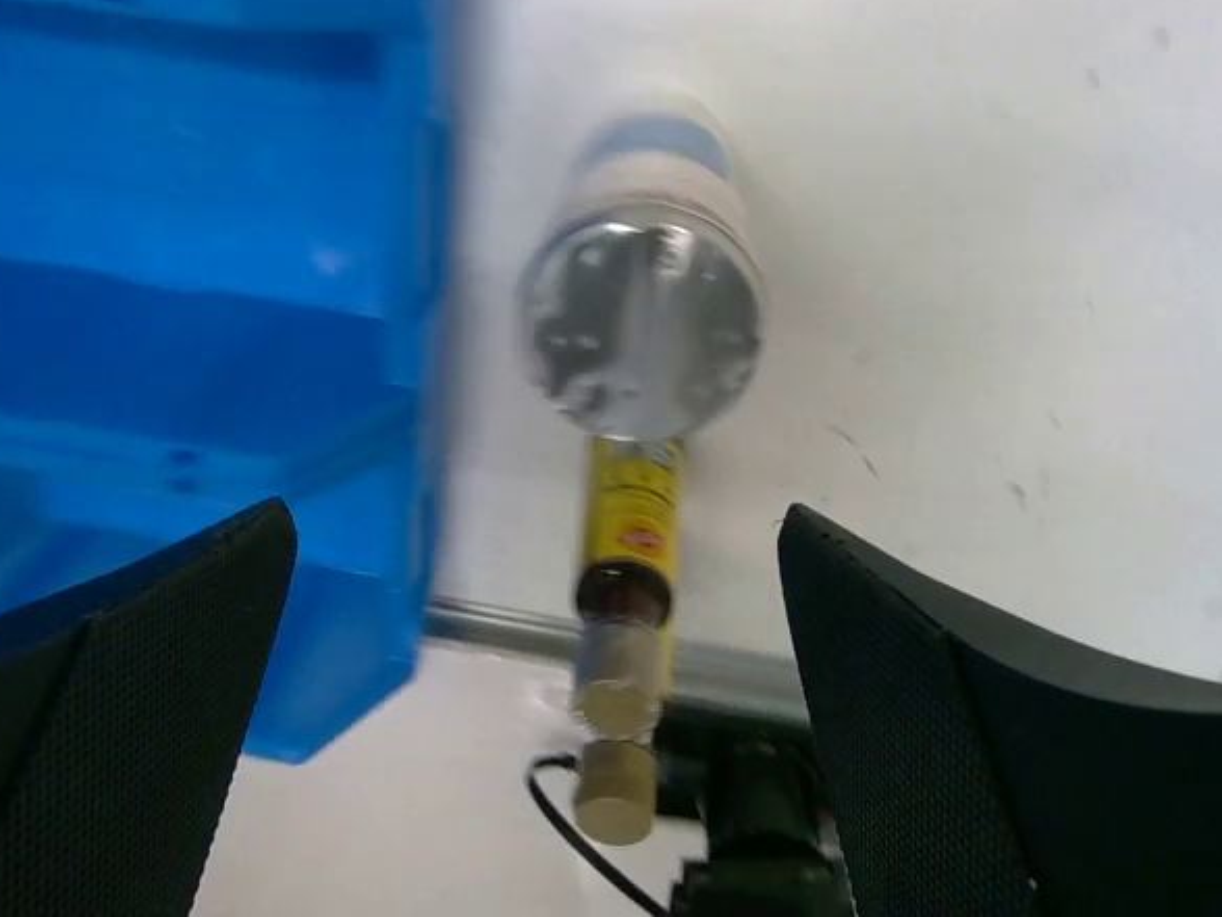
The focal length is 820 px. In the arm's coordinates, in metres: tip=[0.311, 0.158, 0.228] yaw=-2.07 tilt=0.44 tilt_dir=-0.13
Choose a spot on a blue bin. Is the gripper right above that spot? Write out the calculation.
Blue bin: at (177, 127)
Going straight down, the gripper lands at: (581, 394)
Offset right in the image ≈ -0.187 m
Offset up in the image ≈ 0.040 m
Image right, in the arm's axes = (cos(yaw), sin(yaw)) = (cos(-2.07), sin(-2.07)) = (-0.479, -0.878)
Image up, in the arm's axes = (-sin(yaw), cos(yaw)) = (0.878, -0.479)
Move = offset right * image right + offset up * image up = -0.187 * (-0.479, -0.878) + 0.040 * (0.878, -0.479) = (0.125, 0.145) m
Target = tip + move = (0.311, 0.158) + (0.125, 0.145) = (0.436, 0.303) m
Distance to move = sqrt(0.125^2 + 0.145^2) = 0.191 m
Lined up (within 0.02 m)? 0.191 >= 0.02, so no
